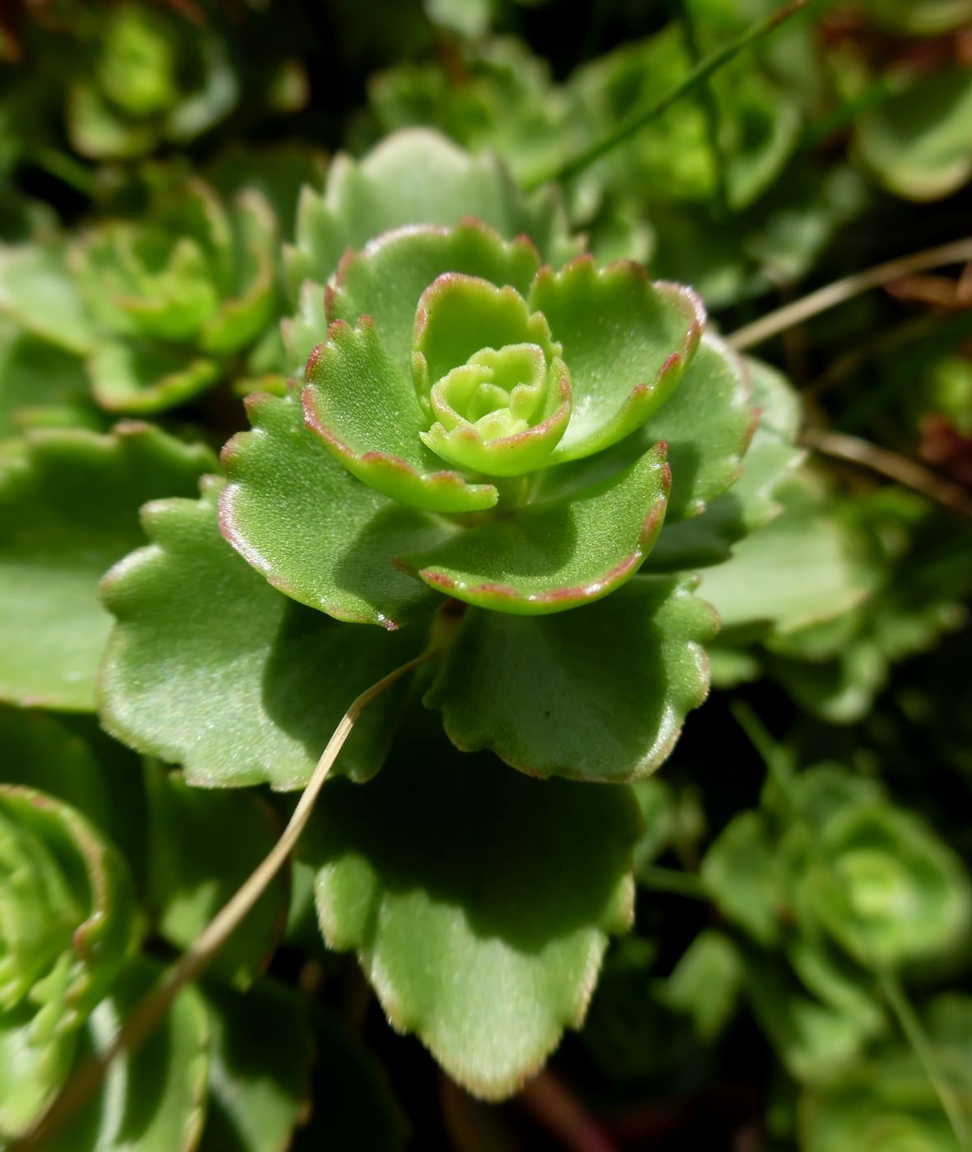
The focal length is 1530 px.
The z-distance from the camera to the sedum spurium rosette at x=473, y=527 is seven centimetres.
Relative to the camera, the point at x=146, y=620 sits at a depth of seven centimetres.
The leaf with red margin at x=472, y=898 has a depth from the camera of seven centimetres.
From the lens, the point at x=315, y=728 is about seven centimetres away.
